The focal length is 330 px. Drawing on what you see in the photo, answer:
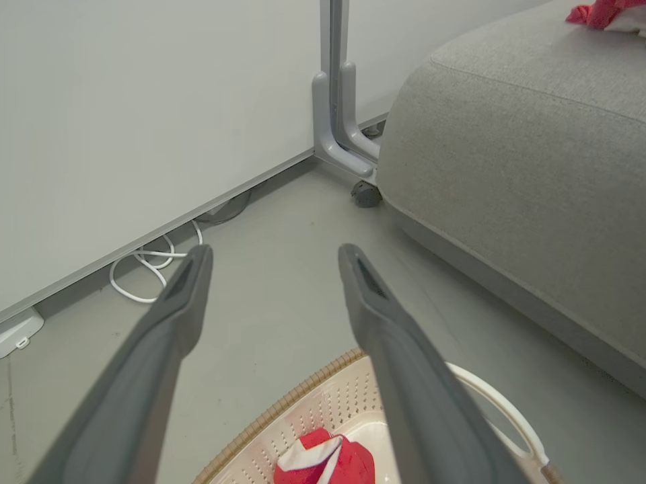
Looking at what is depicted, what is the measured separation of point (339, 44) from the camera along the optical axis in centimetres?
66.3

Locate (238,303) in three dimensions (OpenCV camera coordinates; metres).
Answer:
(-0.150, 0.111, 0.582)

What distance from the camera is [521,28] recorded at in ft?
1.44

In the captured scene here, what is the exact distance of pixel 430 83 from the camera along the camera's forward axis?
1.443 ft

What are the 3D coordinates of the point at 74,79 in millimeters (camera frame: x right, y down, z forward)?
(-327, -215, 387)

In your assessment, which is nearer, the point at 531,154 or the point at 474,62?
the point at 531,154

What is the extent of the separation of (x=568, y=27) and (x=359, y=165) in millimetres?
408

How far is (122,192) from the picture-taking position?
0.51 m

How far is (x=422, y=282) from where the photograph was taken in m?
0.61

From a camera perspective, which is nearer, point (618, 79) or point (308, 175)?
point (618, 79)

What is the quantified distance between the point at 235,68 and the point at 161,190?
249 millimetres

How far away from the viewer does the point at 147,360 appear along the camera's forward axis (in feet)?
0.21

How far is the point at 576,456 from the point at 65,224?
2.528 ft

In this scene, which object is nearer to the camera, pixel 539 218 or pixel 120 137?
pixel 539 218

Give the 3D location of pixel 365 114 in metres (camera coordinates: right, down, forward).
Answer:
(0.107, -0.323, 0.839)

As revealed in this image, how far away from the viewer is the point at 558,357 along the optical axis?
1.656 ft

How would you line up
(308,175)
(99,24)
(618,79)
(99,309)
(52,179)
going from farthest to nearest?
1. (308,175)
2. (99,309)
3. (52,179)
4. (99,24)
5. (618,79)

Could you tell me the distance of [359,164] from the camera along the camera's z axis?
29.42 inches

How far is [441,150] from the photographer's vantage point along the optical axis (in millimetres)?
444

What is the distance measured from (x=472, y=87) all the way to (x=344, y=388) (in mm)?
380

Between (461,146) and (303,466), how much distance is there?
40.7cm

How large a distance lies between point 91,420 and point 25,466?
1.911 feet

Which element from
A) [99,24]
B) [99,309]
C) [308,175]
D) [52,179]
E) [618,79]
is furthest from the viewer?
[308,175]
